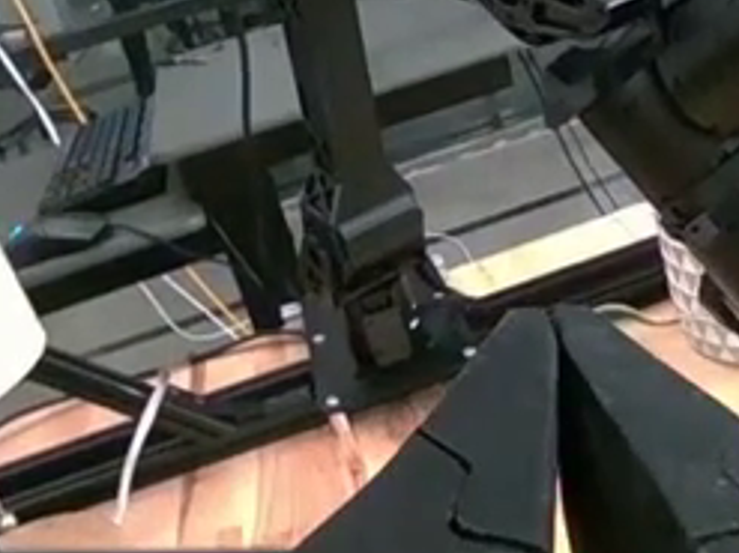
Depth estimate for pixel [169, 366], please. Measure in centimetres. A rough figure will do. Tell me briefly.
Roughly 93 centimetres from the viewpoint.
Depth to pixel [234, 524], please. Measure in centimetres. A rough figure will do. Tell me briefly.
70 centimetres from the camera.
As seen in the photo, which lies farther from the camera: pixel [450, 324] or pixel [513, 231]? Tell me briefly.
Pixel [513, 231].
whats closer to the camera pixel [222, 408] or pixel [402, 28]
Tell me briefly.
Pixel [222, 408] is closer to the camera.
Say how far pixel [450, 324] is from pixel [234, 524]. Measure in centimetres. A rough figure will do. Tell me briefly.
Somewhere around 22 centimetres.
